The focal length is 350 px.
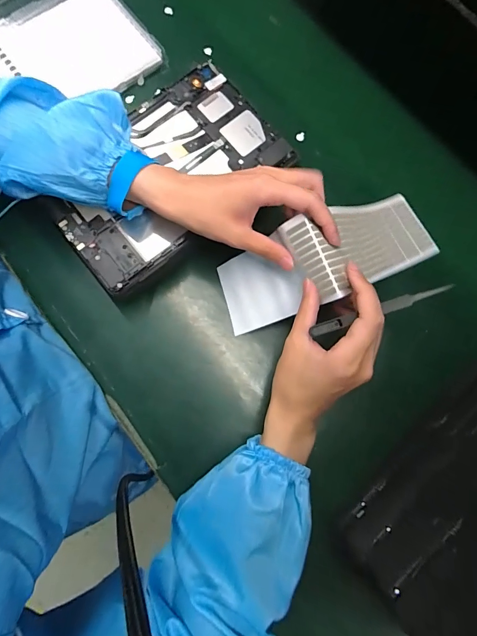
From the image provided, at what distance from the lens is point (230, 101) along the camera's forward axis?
0.378 meters

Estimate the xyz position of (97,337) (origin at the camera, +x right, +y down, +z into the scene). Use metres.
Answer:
(-0.154, 0.021, 0.384)

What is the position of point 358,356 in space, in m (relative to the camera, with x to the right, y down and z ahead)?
(0.092, 0.029, 0.270)

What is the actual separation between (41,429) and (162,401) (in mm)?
124

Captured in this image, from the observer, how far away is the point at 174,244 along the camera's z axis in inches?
14.22

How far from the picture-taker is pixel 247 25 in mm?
478

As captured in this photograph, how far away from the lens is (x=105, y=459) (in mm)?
403

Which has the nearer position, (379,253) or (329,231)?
(329,231)

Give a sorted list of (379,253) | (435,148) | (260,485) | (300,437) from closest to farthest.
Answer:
1. (260,485)
2. (300,437)
3. (379,253)
4. (435,148)

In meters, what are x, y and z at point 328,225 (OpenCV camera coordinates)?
(0.076, -0.078, 0.296)

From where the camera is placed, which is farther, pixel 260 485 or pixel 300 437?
pixel 300 437

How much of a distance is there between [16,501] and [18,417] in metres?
0.051

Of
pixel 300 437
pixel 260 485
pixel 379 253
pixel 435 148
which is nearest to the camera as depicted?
pixel 260 485

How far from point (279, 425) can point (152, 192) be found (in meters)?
0.236

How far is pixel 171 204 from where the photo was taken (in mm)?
306

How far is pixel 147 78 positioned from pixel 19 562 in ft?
1.657

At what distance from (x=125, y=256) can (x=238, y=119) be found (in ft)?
0.630

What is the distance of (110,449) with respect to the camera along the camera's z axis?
400mm

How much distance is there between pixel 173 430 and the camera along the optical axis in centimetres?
36.5

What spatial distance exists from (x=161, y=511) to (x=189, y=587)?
0.785m

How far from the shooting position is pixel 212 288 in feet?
1.337

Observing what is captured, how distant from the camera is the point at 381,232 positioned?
0.397m

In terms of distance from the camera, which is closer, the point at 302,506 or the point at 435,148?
the point at 302,506
